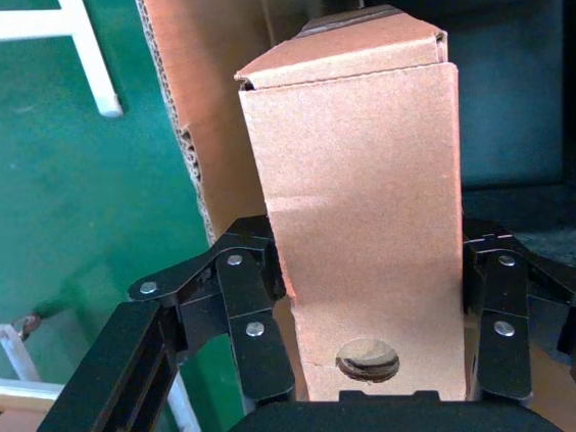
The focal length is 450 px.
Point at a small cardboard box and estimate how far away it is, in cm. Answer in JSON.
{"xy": [350, 90], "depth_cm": 11.1}
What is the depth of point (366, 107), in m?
0.112
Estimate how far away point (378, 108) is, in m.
0.112
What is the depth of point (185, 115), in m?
0.233
